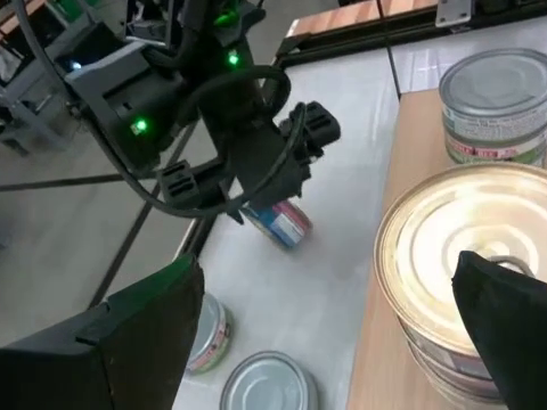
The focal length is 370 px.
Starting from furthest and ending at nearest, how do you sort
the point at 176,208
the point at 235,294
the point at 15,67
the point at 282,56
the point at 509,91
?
the point at 15,67 → the point at 282,56 → the point at 235,294 → the point at 176,208 → the point at 509,91

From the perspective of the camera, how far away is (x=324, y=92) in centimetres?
64.7

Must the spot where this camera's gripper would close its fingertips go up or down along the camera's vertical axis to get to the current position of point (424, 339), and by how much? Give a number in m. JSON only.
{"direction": "down", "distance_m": 0.033}

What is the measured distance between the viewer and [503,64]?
294 millimetres

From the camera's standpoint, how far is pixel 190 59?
259 millimetres

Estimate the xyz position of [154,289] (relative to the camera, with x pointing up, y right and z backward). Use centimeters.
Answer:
(-1.8, -2.6, -8.1)

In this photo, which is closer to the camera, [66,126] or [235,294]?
[235,294]

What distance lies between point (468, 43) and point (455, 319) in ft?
1.876

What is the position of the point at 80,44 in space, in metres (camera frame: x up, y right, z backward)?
(1.459, -1.756, -3.451)

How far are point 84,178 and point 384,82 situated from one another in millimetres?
2772

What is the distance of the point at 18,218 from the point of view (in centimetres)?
290.8

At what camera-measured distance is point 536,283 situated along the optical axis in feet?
0.258

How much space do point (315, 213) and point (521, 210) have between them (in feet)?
1.112

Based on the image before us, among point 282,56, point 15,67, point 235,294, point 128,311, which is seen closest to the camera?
point 128,311

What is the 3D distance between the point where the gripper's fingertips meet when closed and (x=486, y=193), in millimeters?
101

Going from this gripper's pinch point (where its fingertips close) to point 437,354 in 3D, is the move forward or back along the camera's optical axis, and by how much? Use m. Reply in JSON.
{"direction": "forward", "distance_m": 0.035}

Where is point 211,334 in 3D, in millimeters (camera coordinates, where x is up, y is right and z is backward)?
(-139, -66, -399)

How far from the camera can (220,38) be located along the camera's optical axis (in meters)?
0.258

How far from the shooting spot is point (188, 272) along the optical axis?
93mm

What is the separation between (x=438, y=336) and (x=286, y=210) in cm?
27.1

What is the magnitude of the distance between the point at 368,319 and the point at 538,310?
272 millimetres

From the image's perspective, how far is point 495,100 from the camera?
0.273 m

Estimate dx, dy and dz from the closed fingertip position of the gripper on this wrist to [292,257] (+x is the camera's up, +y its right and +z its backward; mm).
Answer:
(-46, 8, -350)

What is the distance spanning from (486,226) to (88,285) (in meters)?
2.217

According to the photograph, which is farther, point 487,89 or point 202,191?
point 202,191

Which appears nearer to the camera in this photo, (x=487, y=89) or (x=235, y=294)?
(x=487, y=89)

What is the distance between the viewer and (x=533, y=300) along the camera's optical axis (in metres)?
0.071
